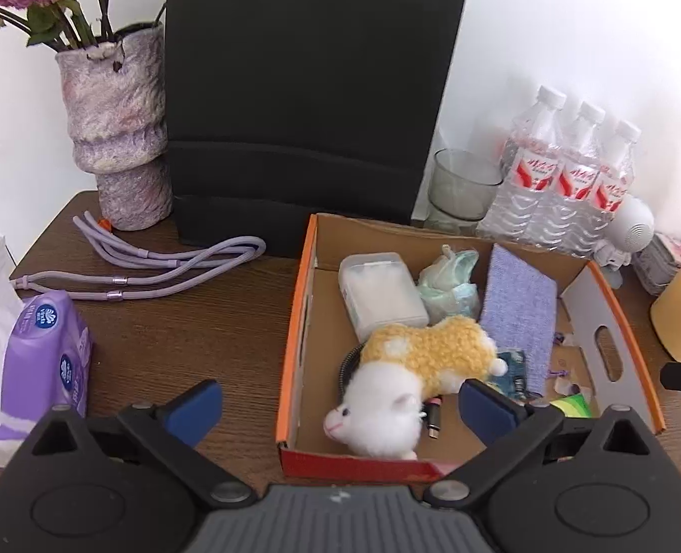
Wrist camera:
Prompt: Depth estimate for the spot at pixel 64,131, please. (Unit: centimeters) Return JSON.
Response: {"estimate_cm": 40.8}

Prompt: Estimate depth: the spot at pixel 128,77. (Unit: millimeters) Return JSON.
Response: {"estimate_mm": 282}

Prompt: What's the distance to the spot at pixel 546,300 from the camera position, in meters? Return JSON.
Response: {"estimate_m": 0.353}

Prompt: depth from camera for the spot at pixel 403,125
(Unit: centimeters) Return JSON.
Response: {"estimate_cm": 30.3}

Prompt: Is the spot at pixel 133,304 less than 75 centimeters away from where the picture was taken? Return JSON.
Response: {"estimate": true}

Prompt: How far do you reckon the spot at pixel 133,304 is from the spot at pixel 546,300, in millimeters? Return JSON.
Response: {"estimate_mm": 427}

